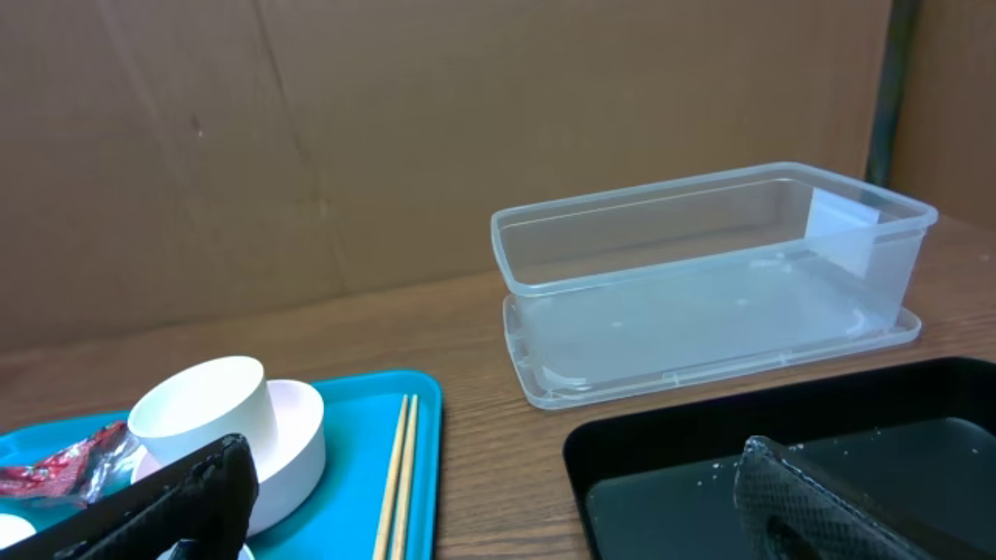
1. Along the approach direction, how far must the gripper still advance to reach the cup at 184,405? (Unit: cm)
Around 18.6 cm.
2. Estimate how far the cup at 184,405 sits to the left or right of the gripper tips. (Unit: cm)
Left: 20.0 cm.
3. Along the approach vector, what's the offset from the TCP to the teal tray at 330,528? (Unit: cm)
Around 15.0 cm.
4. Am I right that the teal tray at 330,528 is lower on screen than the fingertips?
Yes.
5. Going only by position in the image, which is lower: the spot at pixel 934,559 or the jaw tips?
The spot at pixel 934,559.
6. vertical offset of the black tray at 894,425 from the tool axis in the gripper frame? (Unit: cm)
Down: 14.8 cm.
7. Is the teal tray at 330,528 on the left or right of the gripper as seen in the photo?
Left.
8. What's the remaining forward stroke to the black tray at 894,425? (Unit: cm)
Around 18.3 cm.
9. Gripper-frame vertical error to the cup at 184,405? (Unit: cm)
Down: 13.7 cm.
